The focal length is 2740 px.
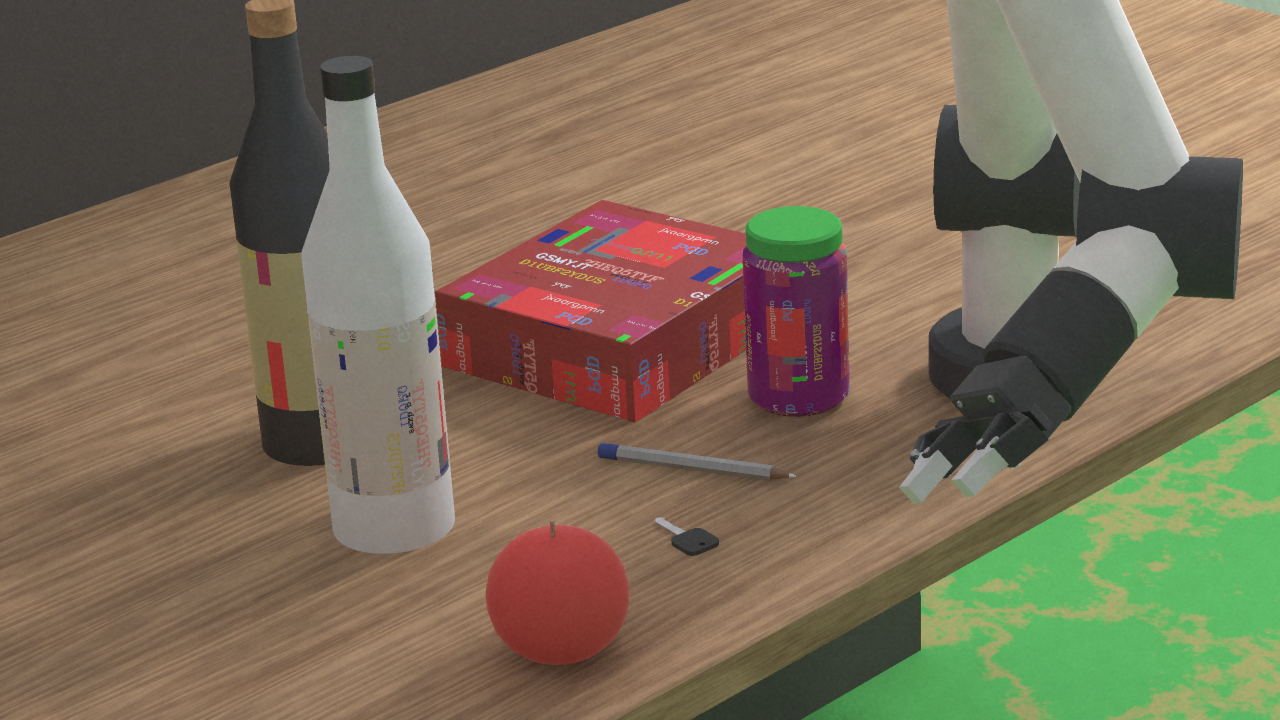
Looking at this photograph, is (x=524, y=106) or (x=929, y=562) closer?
(x=929, y=562)

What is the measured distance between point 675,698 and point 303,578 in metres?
0.261

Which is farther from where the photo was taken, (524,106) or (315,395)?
(524,106)

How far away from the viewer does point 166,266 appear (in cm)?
208.9

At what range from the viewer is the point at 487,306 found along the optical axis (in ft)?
6.073

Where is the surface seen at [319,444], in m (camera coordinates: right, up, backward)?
(-0.207, -0.055, -1.771)

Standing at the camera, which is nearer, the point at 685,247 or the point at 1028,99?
the point at 1028,99

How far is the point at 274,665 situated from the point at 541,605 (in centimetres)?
16.9

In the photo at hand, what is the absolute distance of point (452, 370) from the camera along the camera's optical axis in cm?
189.6

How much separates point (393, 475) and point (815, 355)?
304 millimetres

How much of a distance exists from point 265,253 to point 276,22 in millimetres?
147

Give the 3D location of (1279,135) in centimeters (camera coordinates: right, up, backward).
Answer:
(51.7, 18.2, -221.4)

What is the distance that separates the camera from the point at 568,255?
192.0 cm

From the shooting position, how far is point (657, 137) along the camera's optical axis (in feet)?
7.489

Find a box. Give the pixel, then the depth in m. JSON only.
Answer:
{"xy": [601, 310], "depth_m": 1.833}

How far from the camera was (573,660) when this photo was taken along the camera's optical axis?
1523 mm

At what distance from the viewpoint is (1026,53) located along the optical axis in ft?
5.163

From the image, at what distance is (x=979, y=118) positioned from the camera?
1.702m

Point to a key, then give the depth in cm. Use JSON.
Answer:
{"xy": [689, 538], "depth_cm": 165.9}
